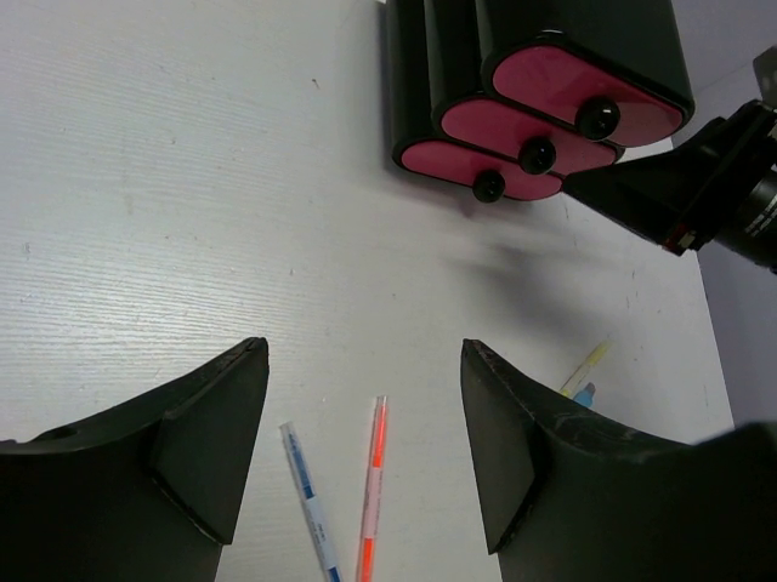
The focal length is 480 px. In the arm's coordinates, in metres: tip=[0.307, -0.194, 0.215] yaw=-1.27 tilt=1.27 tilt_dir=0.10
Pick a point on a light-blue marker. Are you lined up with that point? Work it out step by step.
Light-blue marker: at (322, 542)
Spot straight below the gripper: (212, 403)
Gap right in the image ≈ 0.082 m
Gap up in the image ≈ -0.088 m
Image right, in the arm's axes = (cos(yaw), sin(yaw)) = (cos(-1.27), sin(-1.27)) = (0.296, -0.955)
Image up, in the arm's axes = (-sin(yaw), cos(yaw)) = (0.955, 0.296)
Move = gap right × image right + gap up × image up = 0.082 × (0.296, -0.955) + (-0.088) × (0.955, 0.296) = (-0.060, -0.104) m
Target = tip + move = (0.307, -0.194) + (-0.060, -0.104) = (0.247, -0.298) m
Distance to move = √((-0.060)² + (-0.104)²) = 0.120 m
Lined up (within 0.02 m)? 0.120 ≥ 0.02, so no
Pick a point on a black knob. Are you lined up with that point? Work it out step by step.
Black knob: at (597, 120)
Spot straight below the gripper: (212, 403)
Gap right in the image ≈ 0.204 m
Gap up in the image ≈ 0.193 m
Image right, in the arm's axes = (cos(yaw), sin(yaw)) = (cos(-1.27), sin(-1.27)) = (0.296, -0.955)
Image up, in the arm's axes = (-sin(yaw), cos(yaw)) = (0.955, 0.296)
Move = gap right × image right + gap up × image up = 0.204 × (0.296, -0.955) + 0.193 × (0.955, 0.296) = (0.245, -0.138) m
Target = tip + move = (0.307, -0.194) + (0.245, -0.138) = (0.552, -0.332) m
Distance to move = √(0.245² + (-0.138)²) = 0.281 m
Lined up (within 0.02 m)? 0.281 ≥ 0.02, so no
